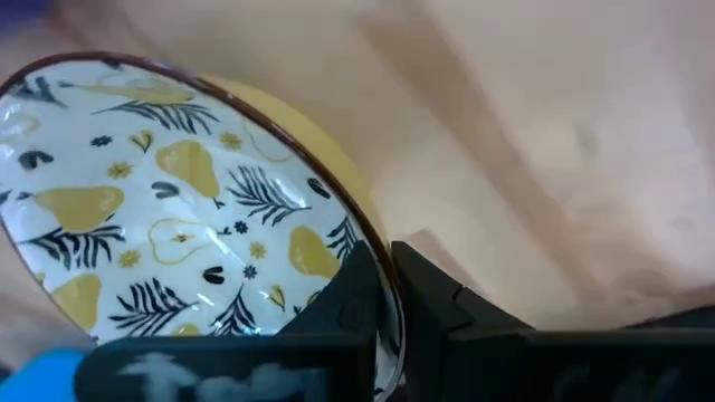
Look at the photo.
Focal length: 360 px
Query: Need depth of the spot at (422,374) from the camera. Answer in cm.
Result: 7.4 cm
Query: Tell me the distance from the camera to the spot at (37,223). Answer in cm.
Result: 12.5 cm
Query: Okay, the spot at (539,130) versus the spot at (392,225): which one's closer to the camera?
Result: the spot at (539,130)
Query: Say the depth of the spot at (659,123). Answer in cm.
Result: 10.8 cm
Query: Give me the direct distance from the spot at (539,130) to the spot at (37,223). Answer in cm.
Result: 17.2 cm
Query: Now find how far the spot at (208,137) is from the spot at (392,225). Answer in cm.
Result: 7.4 cm
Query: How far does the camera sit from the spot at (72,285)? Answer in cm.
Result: 13.1 cm
